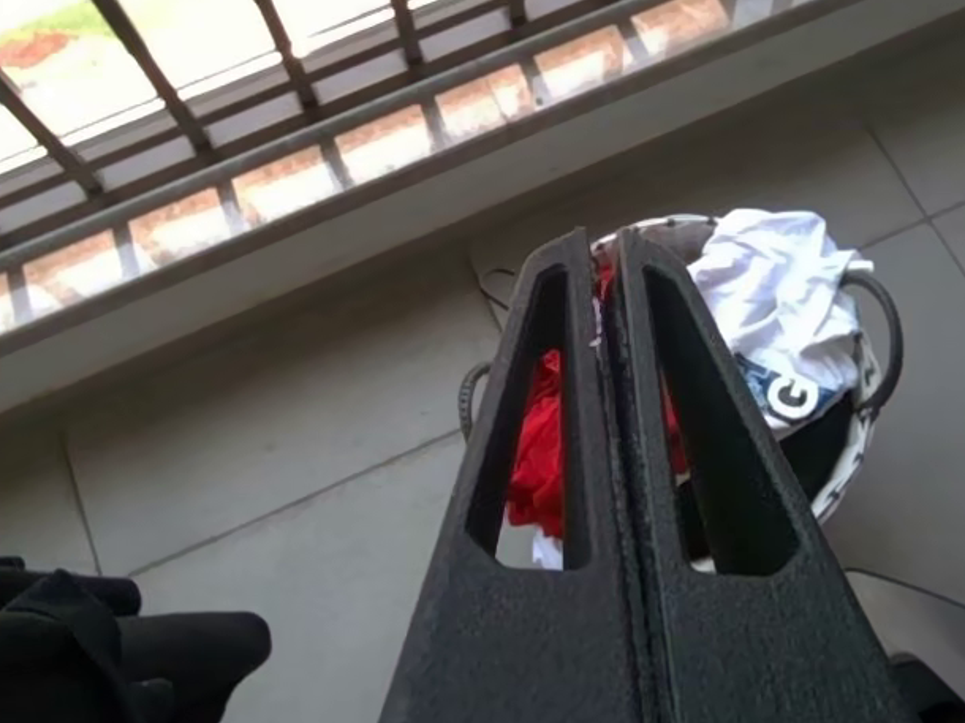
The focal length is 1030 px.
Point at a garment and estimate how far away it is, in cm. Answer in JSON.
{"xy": [771, 264], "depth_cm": 107.2}
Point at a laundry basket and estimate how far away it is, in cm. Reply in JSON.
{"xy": [828, 454], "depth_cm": 100.9}
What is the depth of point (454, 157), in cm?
129.3
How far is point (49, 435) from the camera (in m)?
1.464
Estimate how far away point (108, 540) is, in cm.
141.3
